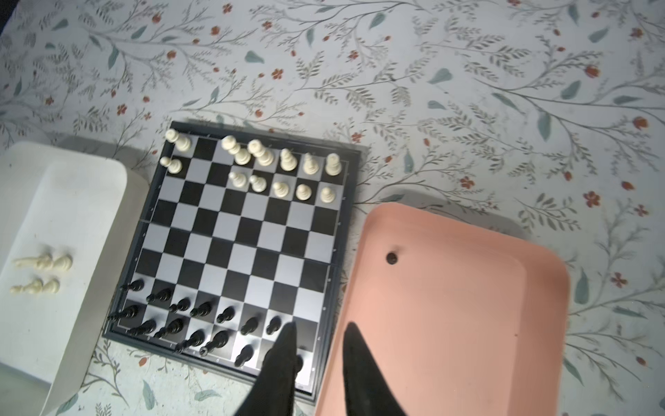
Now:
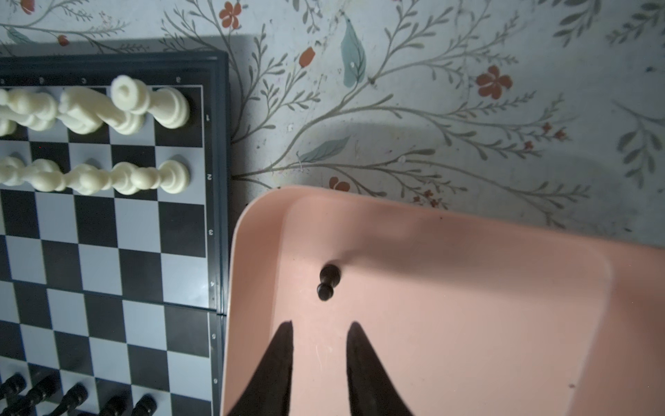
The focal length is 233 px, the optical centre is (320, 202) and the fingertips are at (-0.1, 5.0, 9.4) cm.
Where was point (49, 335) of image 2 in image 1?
[223, 272]
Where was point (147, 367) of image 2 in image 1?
[282, 297]
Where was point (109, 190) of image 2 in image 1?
[290, 196]
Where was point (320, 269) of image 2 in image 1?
[388, 253]
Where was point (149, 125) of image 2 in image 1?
[319, 172]
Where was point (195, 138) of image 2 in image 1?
[339, 181]
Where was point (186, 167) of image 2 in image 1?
[334, 192]
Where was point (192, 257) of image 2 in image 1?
[326, 235]
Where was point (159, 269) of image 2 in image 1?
[306, 239]
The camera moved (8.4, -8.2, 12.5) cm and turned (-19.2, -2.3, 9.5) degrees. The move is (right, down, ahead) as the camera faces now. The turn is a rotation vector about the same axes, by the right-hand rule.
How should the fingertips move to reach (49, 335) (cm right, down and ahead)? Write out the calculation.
In image 1: (223, 272)
Lens distortion: small
With the camera's turn undone = (223, 272) rotated by (19.2, 2.3, -9.5) degrees = (244, 205)
Shift in x = 244 − 49 = 195 px
Pixels from centre = 244 − 320 = -76 px
Depth = (focal length × move right − pixels from centre × move ahead) / shift = (233 × 8.4 − (-76) × 12.5) / 195 = (1957.2 − (-950)) / 195 = 2907.2 / 195 = 14.9 cm
Right of the camera ≈ -17.4 cm
Down from the camera ≈ 8.0 cm
From the fingertips = (right, down, depth) − fingertips = (-17.4, 8.0, 14.9) − (-0.1, 5.0, 9.4) = (-17.3, 3.0, 5.5) cm
Would the fingertips close on that exact spot? no
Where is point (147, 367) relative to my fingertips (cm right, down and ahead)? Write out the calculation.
In image 1: (282, 297)
Lens distortion: small
With the camera's turn undone = (282, 297) rotated by (19.2, 2.3, -9.5) degrees = (303, 218)
Shift in x = 303 − 147 = 156 px
Pixels from centre = 303 − 320 = -17 px
Depth = (focal length × move right − pixels from centre × move ahead) / shift = (233 × 8.4 − (-17) × 12.5) / 156 = (1957.2 − (-212.5)) / 156 = 2169.7 / 156 = 13.9 cm
Right of the camera ≈ -10.3 cm
Down from the camera ≈ 9.2 cm
From the fingertips = (right, down, depth) − fingertips = (-10.3, 9.2, 13.9) − (-0.1, 5.0, 9.4) = (-10.2, 4.2, 4.5) cm
Would the fingertips close on that exact spot? no
